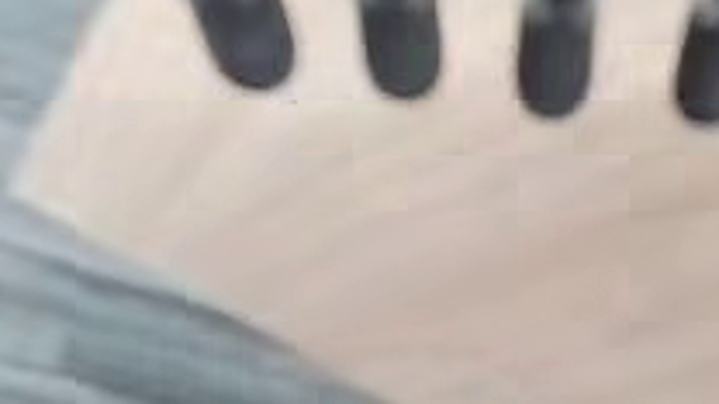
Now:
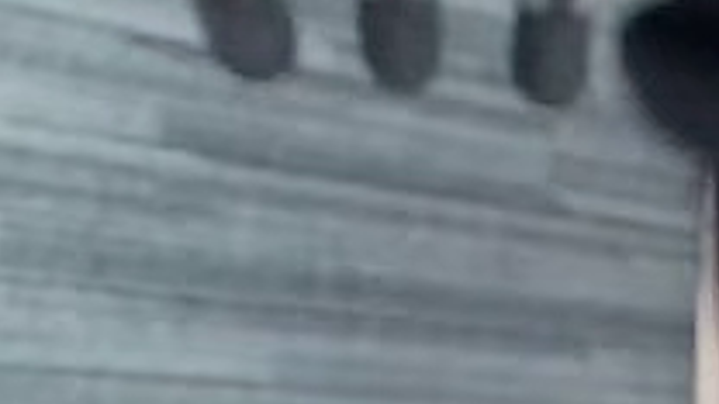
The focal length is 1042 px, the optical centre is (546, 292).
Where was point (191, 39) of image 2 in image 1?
[109, 273]
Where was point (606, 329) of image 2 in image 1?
out of view
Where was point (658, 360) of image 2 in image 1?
out of view
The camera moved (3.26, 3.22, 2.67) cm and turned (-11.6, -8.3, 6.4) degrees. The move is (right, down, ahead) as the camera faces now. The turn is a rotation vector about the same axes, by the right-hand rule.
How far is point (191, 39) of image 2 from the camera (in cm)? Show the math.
Same point in image 1: (109, 273)
Lens distortion: small
Corrected for the turn = (109, 273) rotated by (11.6, 8.3, -6.4) degrees = (260, 104)
Parallax in x = 260 - 191 = 69 px
Pixels from centre = 260 - 546 = -286 px
Depth = (focal length × move right - pixels from centre × move ahead) / parallax = (1042 × 3.26 - (-286) × 2.67) / 69 = (3396.92 - (-763.62)) / 69 = 4160.54 / 69 = 60.3 cm
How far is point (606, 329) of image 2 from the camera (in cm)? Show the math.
Same point in image 1: out of view, so can't triangulate
Depth by eye ≈ 69.4 cm
